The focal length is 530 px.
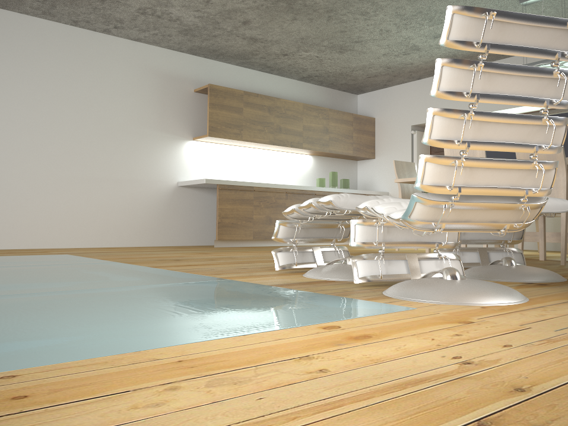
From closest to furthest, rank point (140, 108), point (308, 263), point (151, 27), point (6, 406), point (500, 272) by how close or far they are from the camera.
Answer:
point (6, 406)
point (500, 272)
point (308, 263)
point (151, 27)
point (140, 108)

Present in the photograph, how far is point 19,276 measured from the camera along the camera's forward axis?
265 centimetres

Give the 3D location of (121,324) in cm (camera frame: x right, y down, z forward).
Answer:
(-43, 30, 142)

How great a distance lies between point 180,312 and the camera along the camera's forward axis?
64.1 inches

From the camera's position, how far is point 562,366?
104 cm

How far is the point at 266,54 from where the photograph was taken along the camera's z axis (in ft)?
21.8

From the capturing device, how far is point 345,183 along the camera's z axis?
7701mm

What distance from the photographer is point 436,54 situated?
658cm

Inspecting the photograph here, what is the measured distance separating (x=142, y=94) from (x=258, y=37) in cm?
155

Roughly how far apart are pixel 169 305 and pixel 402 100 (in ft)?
22.6

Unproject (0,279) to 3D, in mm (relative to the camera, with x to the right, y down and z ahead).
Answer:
(-1353, 316, 2529)

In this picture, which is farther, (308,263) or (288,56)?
(288,56)

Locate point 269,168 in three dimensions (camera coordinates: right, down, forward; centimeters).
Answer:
(-20, -64, 750)

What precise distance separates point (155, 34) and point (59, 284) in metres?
4.38

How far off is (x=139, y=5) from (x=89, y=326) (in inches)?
180

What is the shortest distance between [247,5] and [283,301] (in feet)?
13.3

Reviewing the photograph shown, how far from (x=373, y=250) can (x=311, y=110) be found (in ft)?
8.25

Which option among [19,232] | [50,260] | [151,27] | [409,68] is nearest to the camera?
[50,260]

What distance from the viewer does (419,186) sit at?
182cm

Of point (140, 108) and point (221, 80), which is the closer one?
point (140, 108)

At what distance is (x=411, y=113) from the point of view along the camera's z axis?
25.8 feet

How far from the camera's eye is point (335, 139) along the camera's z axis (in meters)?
7.82
